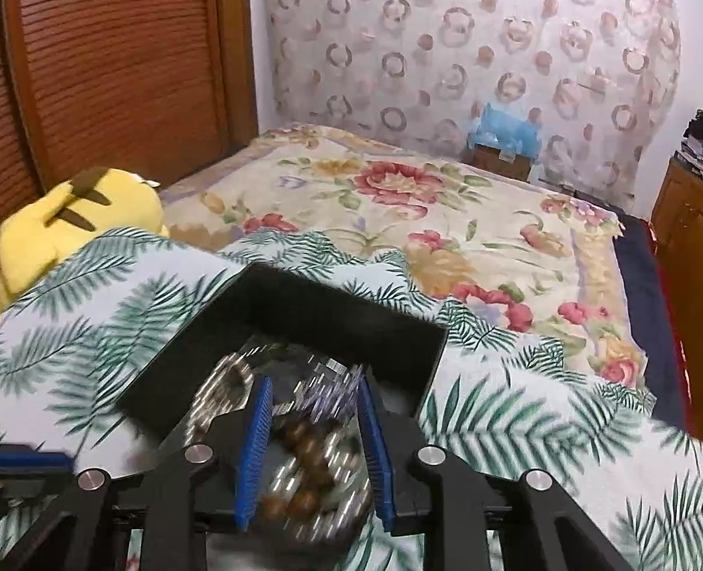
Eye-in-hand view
please estimate depth for the spot at (137,370)
Tell me briefly.

The depth is 217 millimeters.

please estimate depth for the spot at (292,35)
Tell me briefly.

The depth is 1710 millimeters.

please estimate depth for the spot at (467,457)
Tell me briefly.

The depth is 184 millimeters.

please estimate depth for the spot at (253,270)
Tell me briefly.

The depth is 218 millimeters.

please estimate depth for the spot at (255,48)
Tell me briefly.

The depth is 1765 millimeters.

please estimate depth for the spot at (354,168)
Tell me briefly.

The depth is 1128 millimeters.

